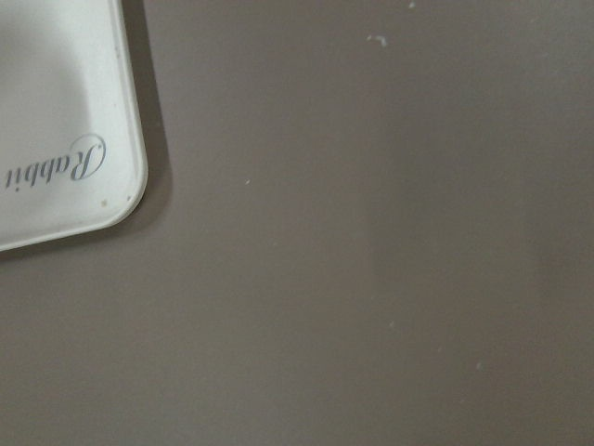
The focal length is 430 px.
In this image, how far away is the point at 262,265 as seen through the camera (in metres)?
0.249

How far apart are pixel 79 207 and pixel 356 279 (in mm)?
174

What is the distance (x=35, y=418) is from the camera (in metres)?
0.268

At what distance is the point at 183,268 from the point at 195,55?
0.132 meters

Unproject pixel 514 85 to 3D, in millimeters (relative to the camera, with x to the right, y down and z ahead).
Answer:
(117, -76, 232)

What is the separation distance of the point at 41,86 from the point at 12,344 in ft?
0.548

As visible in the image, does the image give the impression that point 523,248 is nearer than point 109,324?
Yes

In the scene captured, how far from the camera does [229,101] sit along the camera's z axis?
0.857ft

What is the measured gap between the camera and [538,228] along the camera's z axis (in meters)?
0.224

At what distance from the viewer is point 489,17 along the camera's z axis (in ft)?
0.778

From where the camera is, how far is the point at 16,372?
0.894 ft

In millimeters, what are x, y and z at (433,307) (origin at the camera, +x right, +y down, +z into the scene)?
(73, 43, 230)

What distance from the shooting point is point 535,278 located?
222 mm

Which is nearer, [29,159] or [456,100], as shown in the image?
[456,100]

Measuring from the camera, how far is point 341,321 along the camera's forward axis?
239mm

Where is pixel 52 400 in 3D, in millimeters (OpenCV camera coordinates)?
(-152, 109, 267)

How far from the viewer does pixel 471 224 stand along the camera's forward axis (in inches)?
9.06

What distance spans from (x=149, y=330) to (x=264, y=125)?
14.0 centimetres

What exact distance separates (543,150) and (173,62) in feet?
0.724

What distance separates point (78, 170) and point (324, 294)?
171 millimetres
